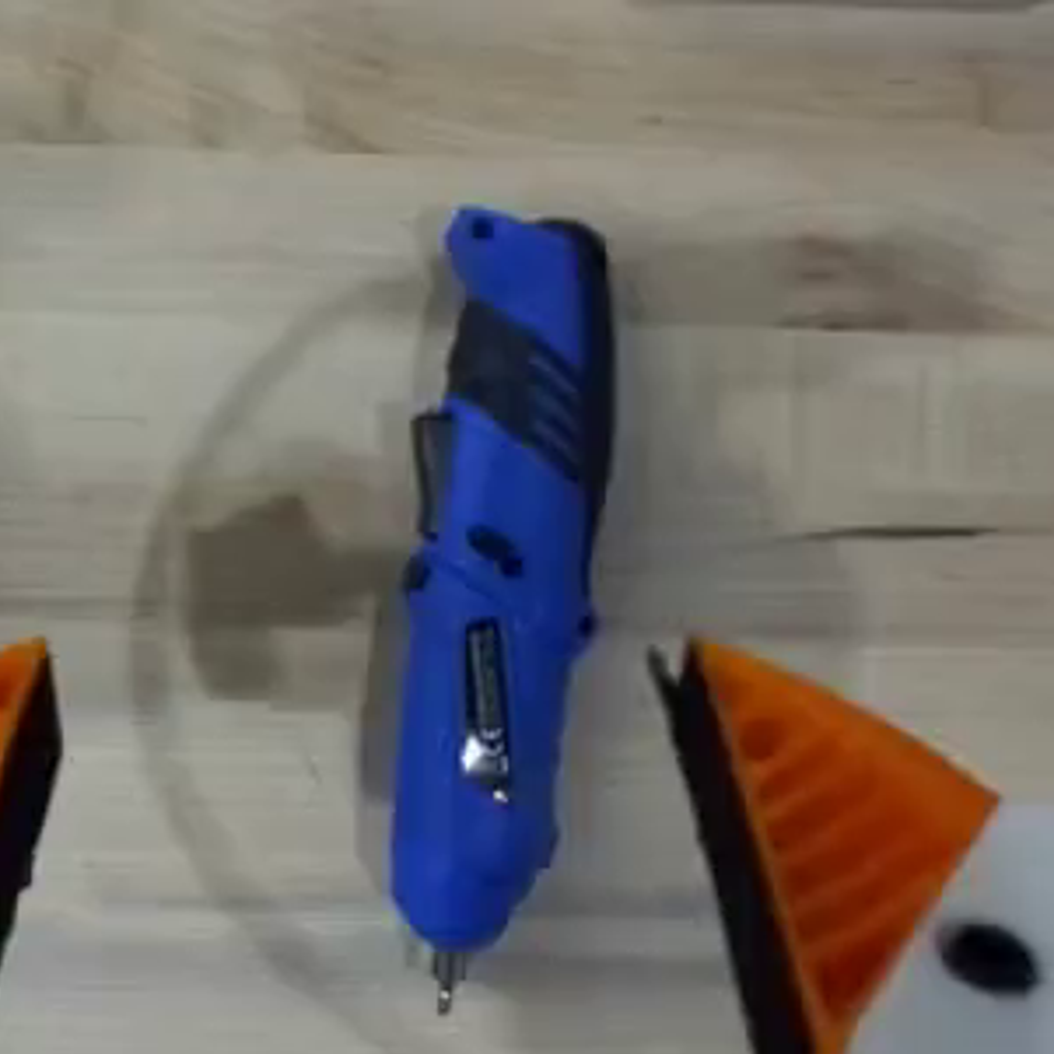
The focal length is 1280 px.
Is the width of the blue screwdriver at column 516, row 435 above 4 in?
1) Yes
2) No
2) No
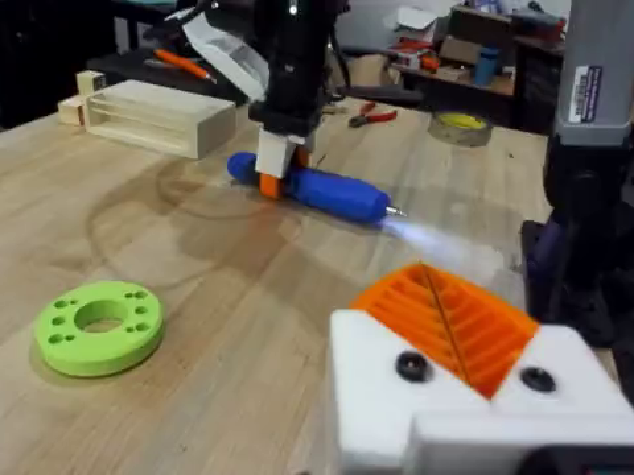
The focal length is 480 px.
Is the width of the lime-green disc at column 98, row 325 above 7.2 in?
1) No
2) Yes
1) No
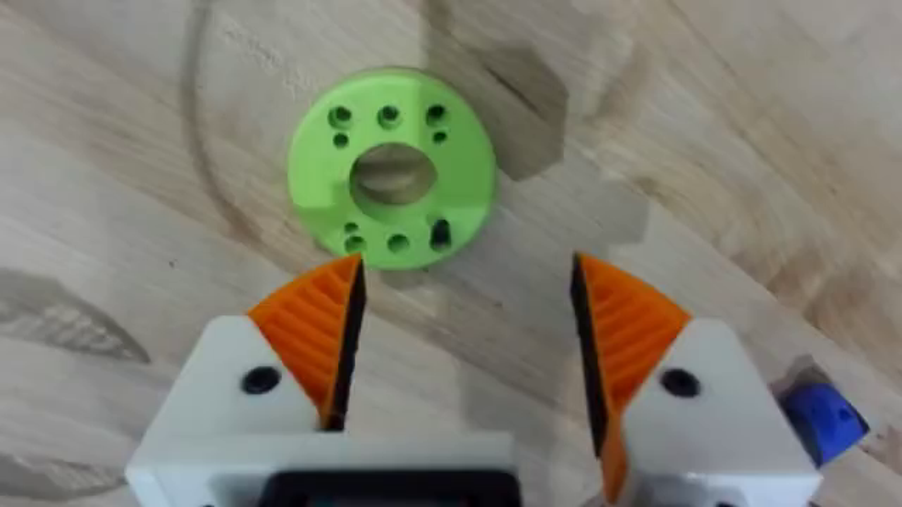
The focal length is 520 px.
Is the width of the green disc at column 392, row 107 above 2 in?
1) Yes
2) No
1) Yes
